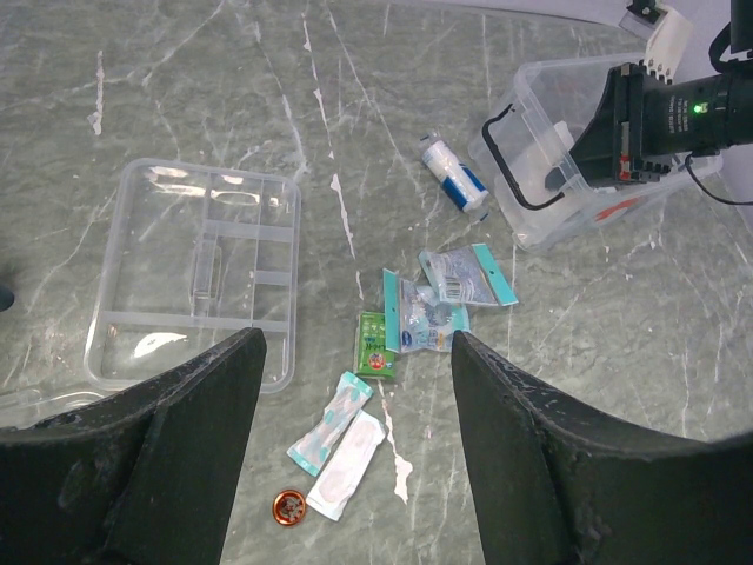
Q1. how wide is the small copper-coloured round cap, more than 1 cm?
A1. yes

